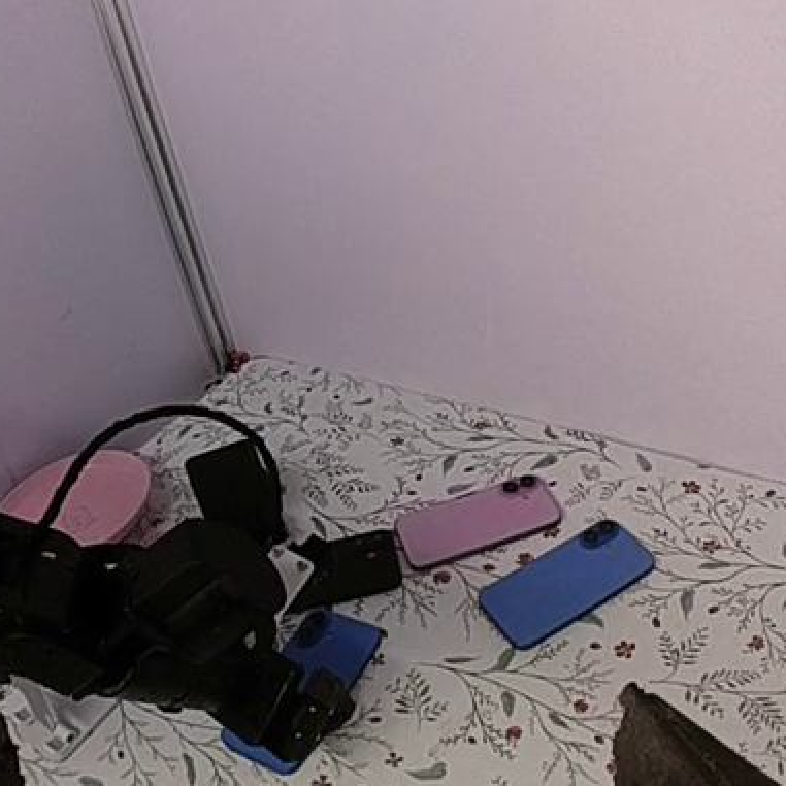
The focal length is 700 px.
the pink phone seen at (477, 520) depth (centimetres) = 62
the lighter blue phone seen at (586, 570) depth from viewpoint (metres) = 0.54
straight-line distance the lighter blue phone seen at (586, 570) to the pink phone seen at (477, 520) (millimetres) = 116
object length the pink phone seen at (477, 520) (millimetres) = 146
